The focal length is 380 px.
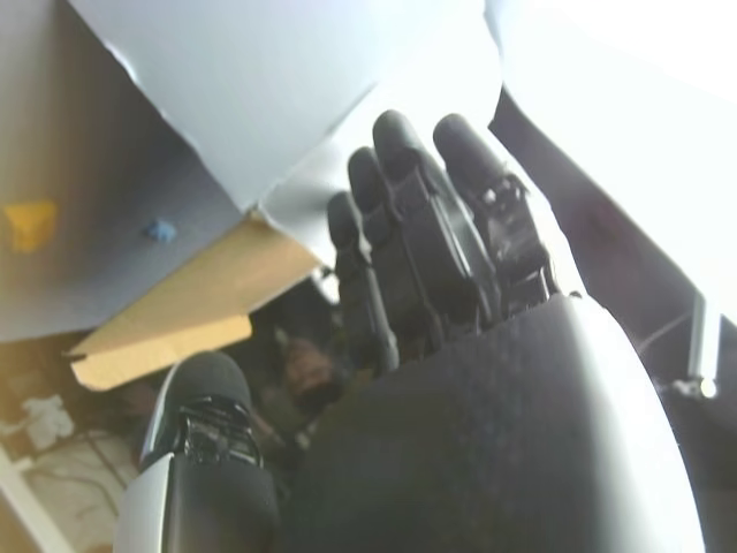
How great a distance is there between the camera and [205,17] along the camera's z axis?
0.170m

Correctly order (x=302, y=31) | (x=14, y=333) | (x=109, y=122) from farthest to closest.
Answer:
(x=14, y=333) → (x=109, y=122) → (x=302, y=31)

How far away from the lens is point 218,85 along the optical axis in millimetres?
169

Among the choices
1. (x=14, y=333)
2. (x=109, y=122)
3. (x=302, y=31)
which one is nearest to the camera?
(x=302, y=31)

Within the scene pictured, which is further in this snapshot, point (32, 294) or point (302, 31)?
point (32, 294)

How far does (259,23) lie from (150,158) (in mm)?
227

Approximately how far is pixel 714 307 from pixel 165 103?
564 mm

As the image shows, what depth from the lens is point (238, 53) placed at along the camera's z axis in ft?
0.548

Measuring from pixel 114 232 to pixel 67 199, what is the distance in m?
0.072

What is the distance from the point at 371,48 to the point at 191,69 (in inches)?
3.37

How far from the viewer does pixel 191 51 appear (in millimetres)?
172

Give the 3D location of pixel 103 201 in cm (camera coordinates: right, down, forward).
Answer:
(-25.7, -8.2, 33.1)

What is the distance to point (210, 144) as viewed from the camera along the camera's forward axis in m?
0.171

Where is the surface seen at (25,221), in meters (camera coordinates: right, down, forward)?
(-0.274, -0.054, 0.275)

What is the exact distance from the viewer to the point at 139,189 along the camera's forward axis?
353 mm

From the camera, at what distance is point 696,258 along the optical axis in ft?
1.431

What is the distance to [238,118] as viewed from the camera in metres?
0.167

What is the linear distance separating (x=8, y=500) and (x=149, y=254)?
371mm

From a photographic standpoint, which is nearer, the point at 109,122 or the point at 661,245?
the point at 109,122

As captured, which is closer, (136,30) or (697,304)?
(136,30)

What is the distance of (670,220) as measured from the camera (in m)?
0.431

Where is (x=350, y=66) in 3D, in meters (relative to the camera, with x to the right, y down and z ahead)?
(-0.018, -0.094, 0.156)

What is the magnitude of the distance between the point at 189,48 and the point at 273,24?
4.3 cm
